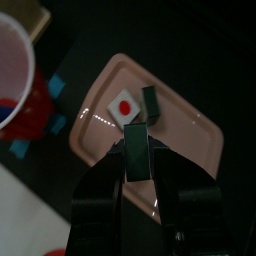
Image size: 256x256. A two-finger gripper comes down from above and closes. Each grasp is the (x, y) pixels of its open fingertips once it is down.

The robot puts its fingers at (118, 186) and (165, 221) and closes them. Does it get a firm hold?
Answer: Yes

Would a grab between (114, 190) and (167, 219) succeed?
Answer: Yes

